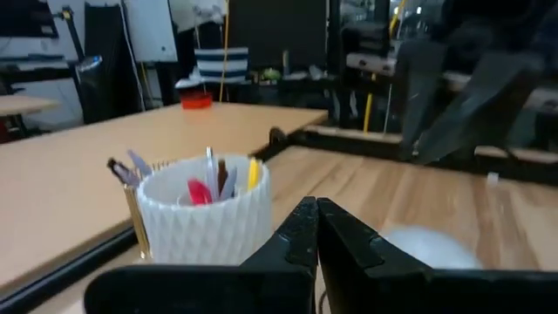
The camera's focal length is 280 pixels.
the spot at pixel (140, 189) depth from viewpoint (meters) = 0.24
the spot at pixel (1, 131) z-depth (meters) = 2.16
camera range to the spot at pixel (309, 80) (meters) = 2.11
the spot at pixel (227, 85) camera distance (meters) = 2.45
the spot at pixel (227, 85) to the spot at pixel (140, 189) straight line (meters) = 2.33
